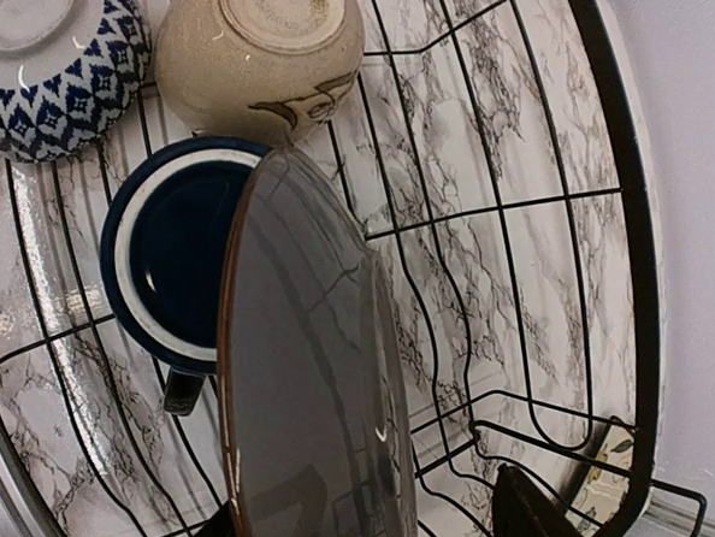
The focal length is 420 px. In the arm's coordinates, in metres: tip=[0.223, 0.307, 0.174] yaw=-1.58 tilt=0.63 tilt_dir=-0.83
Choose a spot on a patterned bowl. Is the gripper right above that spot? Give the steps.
Patterned bowl: at (74, 54)
Where the gripper would land: (248, 366)
Gap right in the picture ≈ -0.094 m
Gap up in the picture ≈ 0.150 m
Picture right, in the arm's axes = (cos(yaw), sin(yaw)) = (cos(-1.58), sin(-1.58)) = (-0.009, -1.000)
Picture up, in the arm's axes = (-sin(yaw), cos(yaw)) = (1.000, -0.009)
Move = gap right × picture right + gap up × picture up = -0.094 × (-0.009, -1.000) + 0.150 × (1.000, -0.009) = (0.151, 0.093) m
New position = tip + move = (0.223, 0.307) + (0.151, 0.093) = (0.374, 0.400) m
Length of the move = √(0.151² + 0.093²) = 0.177 m
Lined up (within 0.02 m)? 0.177 ≥ 0.02, so no
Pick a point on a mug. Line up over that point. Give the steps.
Mug: at (170, 216)
Where the gripper would land: (248, 366)
Gap right in the picture ≈ -0.045 m
Gap up in the picture ≈ 0.075 m
Picture right, in the arm's axes = (cos(yaw), sin(yaw)) = (cos(-1.58), sin(-1.58)) = (-0.009, -1.000)
Picture up, in the arm's axes = (-sin(yaw), cos(yaw)) = (1.000, -0.009)
Move = gap right × picture right + gap up × picture up = -0.045 × (-0.009, -1.000) + 0.075 × (1.000, -0.009) = (0.075, 0.044) m
New position = tip + move = (0.223, 0.307) + (0.075, 0.044) = (0.298, 0.351) m
Length of the move = √(0.075² + 0.044²) = 0.087 m
Already lined up (within 0.02 m)? 0.087 ≥ 0.02, so no
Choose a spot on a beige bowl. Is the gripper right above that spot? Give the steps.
Beige bowl: at (260, 71)
Where the gripper would land: (248, 366)
Gap right in the picture ≈ -0.010 m (as if seen from straight overhead; perspective puts the point's pixel right of the landing spot)
Gap up in the picture ≈ 0.142 m
Picture right, in the arm's axes = (cos(yaw), sin(yaw)) = (cos(-1.58), sin(-1.58)) = (-0.009, -1.000)
Picture up, in the arm's axes = (-sin(yaw), cos(yaw)) = (1.000, -0.009)
Move = gap right × picture right + gap up × picture up = -0.010 × (-0.009, -1.000) + 0.142 × (1.000, -0.009) = (0.142, 0.009) m
New position = tip + move = (0.223, 0.307) + (0.142, 0.009) = (0.365, 0.316) m
Length of the move = √(0.142² + 0.009²) = 0.142 m
Lined up (within 0.02 m)? 0.142 ≥ 0.02, so no
